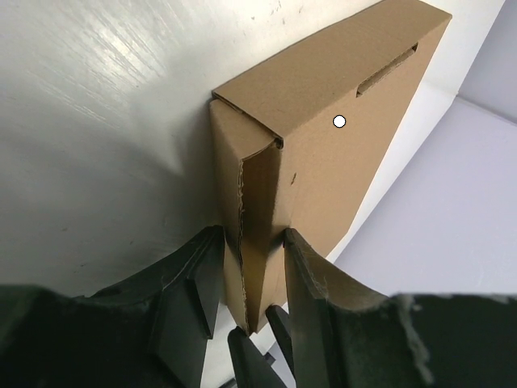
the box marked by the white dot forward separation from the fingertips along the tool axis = 1.5 centimeters
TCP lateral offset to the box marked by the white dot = 3.3 centimeters right
